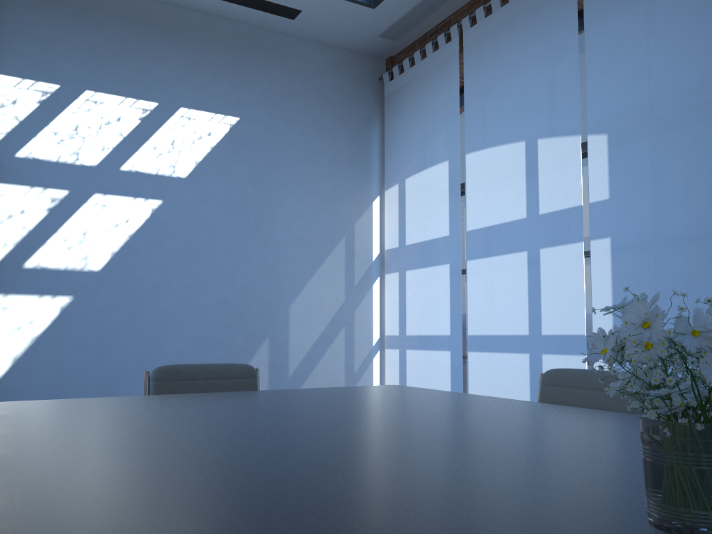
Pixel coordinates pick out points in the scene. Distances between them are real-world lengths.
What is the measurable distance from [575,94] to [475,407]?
294cm

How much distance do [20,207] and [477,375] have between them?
3834 millimetres

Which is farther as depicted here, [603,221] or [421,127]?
[421,127]

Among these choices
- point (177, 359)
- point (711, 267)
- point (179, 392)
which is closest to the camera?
point (179, 392)

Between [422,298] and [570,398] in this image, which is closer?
[570,398]

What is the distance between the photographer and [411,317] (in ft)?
19.2

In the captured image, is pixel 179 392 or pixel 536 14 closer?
pixel 179 392

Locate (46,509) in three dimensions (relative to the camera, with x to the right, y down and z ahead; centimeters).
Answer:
(-43, 31, 86)

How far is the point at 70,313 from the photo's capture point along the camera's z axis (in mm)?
4910

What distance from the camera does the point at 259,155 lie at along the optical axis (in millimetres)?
5792

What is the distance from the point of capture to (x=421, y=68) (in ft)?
19.2

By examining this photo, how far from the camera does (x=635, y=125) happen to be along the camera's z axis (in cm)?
380

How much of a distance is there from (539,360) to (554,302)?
43 centimetres

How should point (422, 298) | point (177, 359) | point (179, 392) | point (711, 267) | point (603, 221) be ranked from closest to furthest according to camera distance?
point (179, 392), point (711, 267), point (603, 221), point (177, 359), point (422, 298)

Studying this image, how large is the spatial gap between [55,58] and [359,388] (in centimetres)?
397

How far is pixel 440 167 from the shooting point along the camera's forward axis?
553cm

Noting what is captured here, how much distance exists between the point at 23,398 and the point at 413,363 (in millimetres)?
3261

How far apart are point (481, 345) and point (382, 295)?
5.36 feet

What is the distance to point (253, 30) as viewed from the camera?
5840 millimetres

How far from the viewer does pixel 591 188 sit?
4074mm

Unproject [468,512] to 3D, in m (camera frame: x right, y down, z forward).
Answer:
(0.16, 0.31, 0.85)

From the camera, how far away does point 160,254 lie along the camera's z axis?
17.3ft

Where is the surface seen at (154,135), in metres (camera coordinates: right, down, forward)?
(-1.74, -1.35, 5.32)
